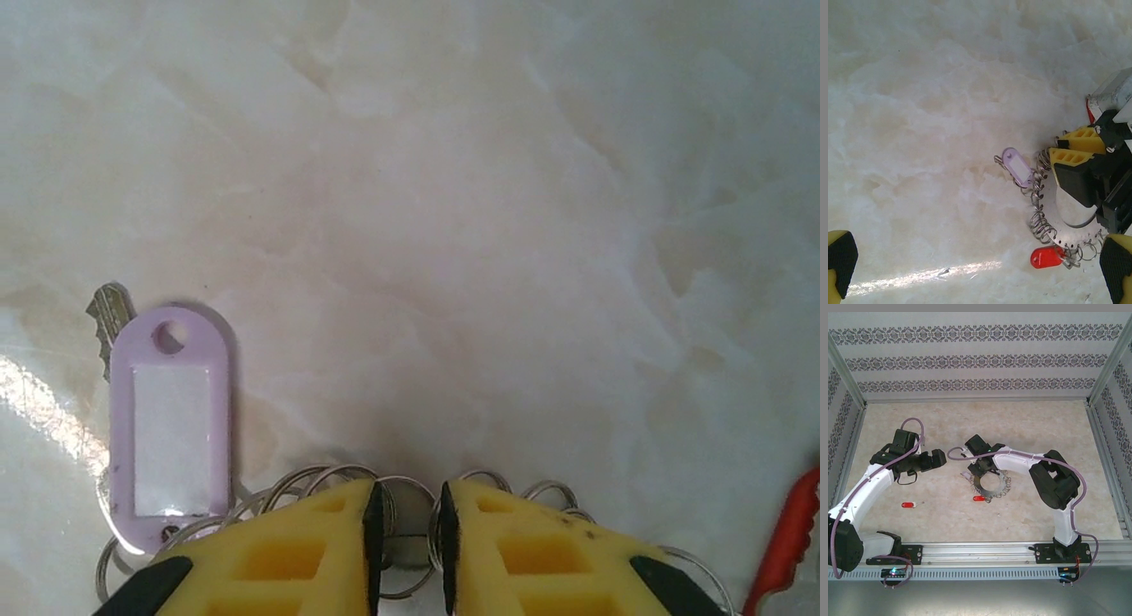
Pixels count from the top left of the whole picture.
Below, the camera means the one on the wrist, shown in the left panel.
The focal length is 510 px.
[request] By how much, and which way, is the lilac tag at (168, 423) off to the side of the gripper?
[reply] Left by 5 centimetres
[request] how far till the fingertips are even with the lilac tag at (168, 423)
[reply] 1 centimetre
